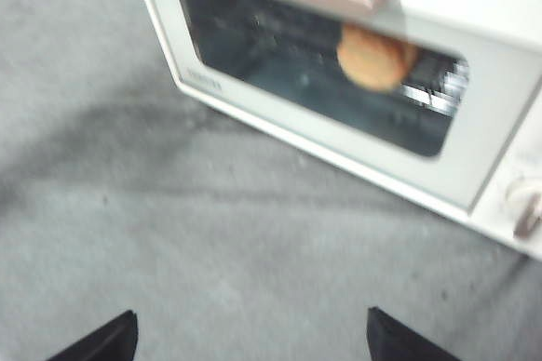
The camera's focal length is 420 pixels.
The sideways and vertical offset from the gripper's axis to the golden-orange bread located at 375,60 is 3 inches to the right and 3 inches up.
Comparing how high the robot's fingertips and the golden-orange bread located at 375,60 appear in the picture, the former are lower.
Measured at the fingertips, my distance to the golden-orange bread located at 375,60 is 8 inches.
